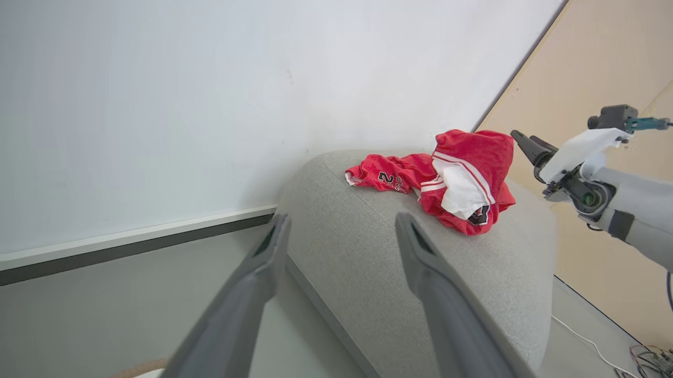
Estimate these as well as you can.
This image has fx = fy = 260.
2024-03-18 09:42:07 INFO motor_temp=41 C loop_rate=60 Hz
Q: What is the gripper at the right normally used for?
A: It is used for grasping and moving objects.
Q: Can you see whether the spot at pixel x=569, y=44 or the spot at pixel x=470, y=33 is farther from the camera?
A: The spot at pixel x=569, y=44.
Q: How much further from the camera does the spot at pixel x=215, y=155 appear to be than the seat at x=357, y=252?
A: About 6.9 centimetres.
Q: How far into the scene is the spot at x=604, y=63, counting from the camera?
A: About 111.8 centimetres.
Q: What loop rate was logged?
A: 60 Hz
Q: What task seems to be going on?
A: Robot handling red clothing
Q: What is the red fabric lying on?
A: It is lying on a grey padded surface that looks like a seat.
Q: What's the distance from my viewpoint to the spot at x=452, y=178?
A: About 42.8 centimetres.
